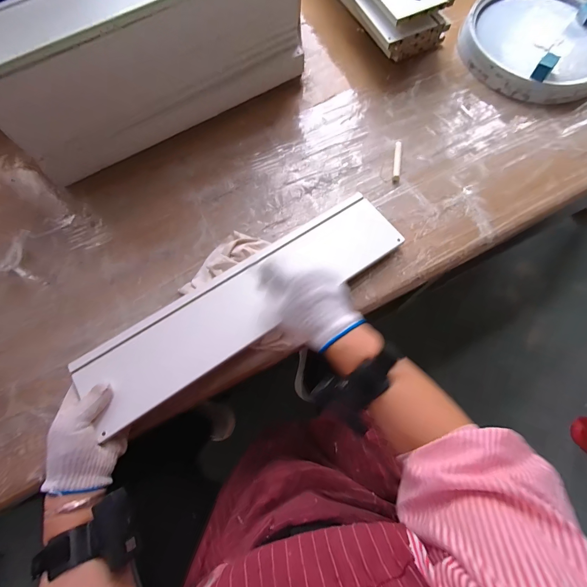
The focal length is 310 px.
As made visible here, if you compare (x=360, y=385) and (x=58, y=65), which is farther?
(x=58, y=65)

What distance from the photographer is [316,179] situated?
560 millimetres

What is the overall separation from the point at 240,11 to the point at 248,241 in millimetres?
384

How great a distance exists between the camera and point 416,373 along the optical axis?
32.2 cm

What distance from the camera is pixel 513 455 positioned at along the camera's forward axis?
28.2 cm

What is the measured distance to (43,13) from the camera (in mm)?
454

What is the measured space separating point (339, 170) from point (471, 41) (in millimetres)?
409

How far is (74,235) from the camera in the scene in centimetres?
53.2

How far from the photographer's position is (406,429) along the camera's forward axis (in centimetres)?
31.2

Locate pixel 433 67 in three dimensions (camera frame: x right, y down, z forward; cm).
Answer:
(29.7, -47.7, 64.6)

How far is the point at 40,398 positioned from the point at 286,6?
75.4 cm

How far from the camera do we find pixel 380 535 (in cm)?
24.5

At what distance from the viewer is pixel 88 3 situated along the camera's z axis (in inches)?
18.72

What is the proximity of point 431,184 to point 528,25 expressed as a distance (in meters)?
0.488

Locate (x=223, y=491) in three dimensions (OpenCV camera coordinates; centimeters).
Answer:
(-12.0, 34.1, 52.6)

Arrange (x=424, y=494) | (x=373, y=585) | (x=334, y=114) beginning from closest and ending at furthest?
(x=373, y=585) → (x=424, y=494) → (x=334, y=114)

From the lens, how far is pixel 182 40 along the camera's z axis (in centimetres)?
49.6

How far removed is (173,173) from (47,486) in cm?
49.9

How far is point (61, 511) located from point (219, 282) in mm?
324

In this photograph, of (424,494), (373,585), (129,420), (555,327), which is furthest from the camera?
(555,327)

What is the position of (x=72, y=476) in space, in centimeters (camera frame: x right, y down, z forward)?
(-25.7, 21.4, 35.6)

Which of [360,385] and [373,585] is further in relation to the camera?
[360,385]

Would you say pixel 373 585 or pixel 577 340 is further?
pixel 577 340
